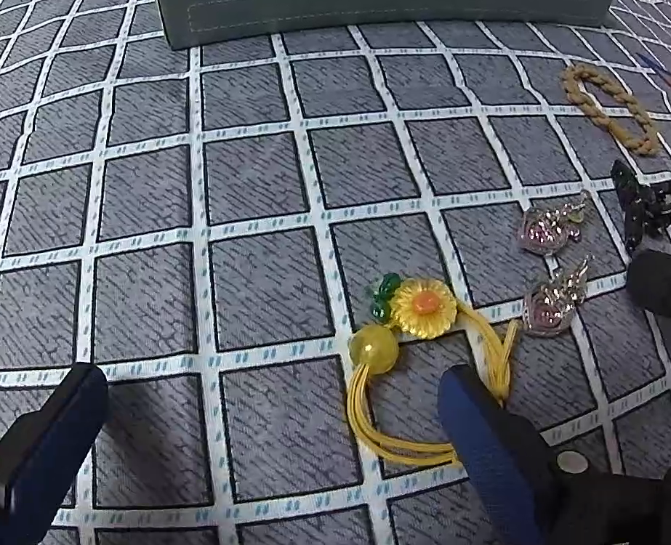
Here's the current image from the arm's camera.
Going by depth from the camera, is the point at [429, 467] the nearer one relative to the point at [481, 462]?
No
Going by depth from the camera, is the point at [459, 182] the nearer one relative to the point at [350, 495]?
No
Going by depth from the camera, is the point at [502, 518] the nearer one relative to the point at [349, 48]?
Yes
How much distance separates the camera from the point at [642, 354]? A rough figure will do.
Around 13 cm.
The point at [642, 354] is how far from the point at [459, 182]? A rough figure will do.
About 9 cm apart.
